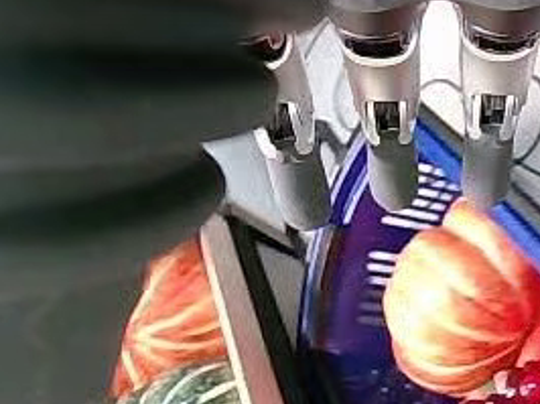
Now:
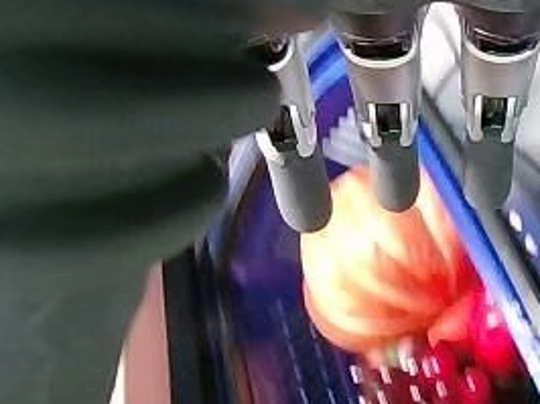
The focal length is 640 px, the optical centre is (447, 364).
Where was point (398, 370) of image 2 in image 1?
[498, 396]
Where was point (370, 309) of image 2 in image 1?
[457, 349]
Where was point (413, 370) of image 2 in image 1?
[511, 393]
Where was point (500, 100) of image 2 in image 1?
on the gripper
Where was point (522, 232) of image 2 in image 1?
out of view
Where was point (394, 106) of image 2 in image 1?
on the gripper
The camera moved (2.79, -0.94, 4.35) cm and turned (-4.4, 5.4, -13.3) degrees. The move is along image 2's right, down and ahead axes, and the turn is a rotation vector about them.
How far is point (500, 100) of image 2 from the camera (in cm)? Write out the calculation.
Same point in image 1: it moves with the camera, so can't triangulate
Depth by eye ≈ 14.5 cm
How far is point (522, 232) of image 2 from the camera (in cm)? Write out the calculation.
Same point in image 1: out of view, so can't triangulate
Depth by eye ≈ 32.4 cm
